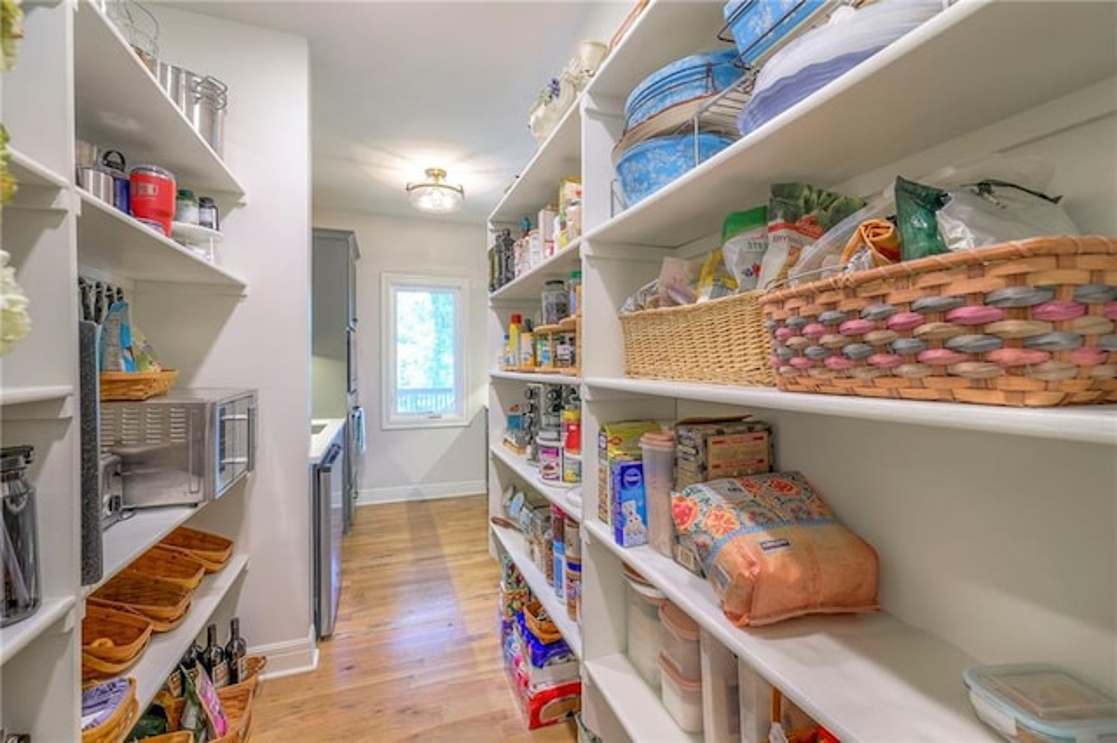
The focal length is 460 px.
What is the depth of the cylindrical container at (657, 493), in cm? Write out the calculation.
Endpoints: (657, 432), (657, 552)
Real span ≈ 27.0 cm
Span in the image = 552 - 432 = 120 px
Distance from the camera = focal length * real span / span in the image = 460 * 27.0 / 120 = 103.5 cm
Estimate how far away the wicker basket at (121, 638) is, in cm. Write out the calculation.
Endpoints: (94, 604), (94, 681)
Real span ≈ 19.6 cm
Span in the image = 681 - 604 = 77 px
Distance from the camera = focal length * real span / span in the image = 460 * 19.6 / 77 = 117.1 cm
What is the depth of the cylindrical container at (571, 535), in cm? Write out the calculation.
Endpoints: (571, 516), (572, 559)
Real span ≈ 12.9 cm
Span in the image = sqrt((572 - 571)^2 + (559 - 516)^2) = 43 px
Distance from the camera = focal length * real span / span in the image = 460 * 12.9 / 43 = 138.0 cm
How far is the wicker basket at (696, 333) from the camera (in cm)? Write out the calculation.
Endpoints: (623, 355), (767, 338)
Real span ≈ 27.1 cm
Span in the image = sqrt((767 - 623)^2 + (355 - 338)^2) = 145 px
Distance from the camera = focal length * real span / span in the image = 460 * 27.1 / 145 = 86.0 cm
